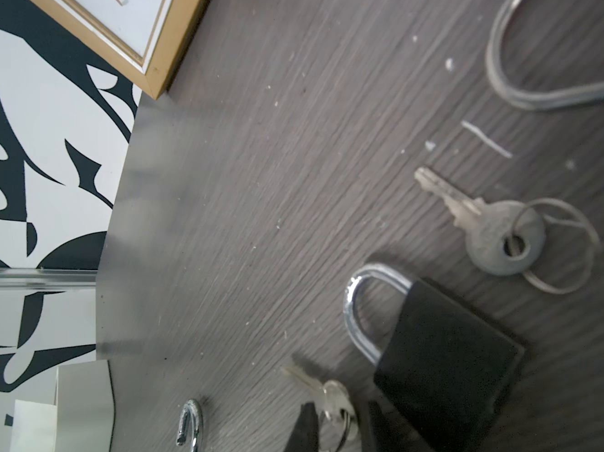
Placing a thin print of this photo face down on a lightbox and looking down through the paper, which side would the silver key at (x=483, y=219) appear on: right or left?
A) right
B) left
B
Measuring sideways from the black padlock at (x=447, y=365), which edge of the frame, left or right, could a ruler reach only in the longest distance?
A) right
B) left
B
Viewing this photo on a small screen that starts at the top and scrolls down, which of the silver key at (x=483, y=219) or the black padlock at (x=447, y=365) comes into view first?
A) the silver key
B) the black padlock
A
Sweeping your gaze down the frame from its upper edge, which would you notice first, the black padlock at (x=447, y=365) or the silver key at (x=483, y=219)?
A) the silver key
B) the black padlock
A
